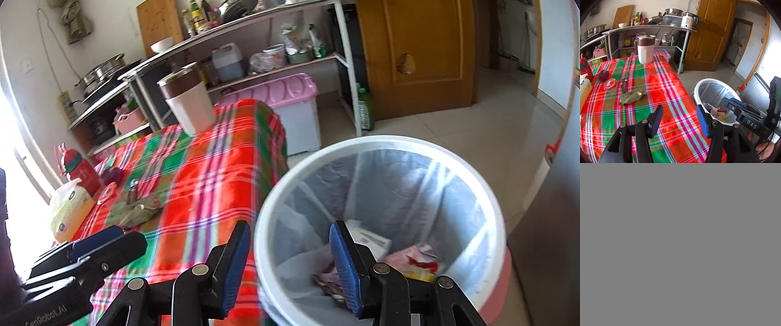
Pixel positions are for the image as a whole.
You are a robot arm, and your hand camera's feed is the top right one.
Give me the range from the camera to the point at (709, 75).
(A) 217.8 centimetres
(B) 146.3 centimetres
(B)
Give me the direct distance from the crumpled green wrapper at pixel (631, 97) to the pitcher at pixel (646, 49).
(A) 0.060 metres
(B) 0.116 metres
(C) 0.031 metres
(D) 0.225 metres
(D)
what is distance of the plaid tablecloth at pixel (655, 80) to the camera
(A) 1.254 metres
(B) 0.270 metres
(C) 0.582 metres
(B)
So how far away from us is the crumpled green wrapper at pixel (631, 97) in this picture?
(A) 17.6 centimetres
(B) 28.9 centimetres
(A)
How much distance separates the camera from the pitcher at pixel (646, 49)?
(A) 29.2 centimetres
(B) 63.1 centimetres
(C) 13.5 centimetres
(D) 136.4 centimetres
(A)
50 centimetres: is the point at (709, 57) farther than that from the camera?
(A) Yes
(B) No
(A)
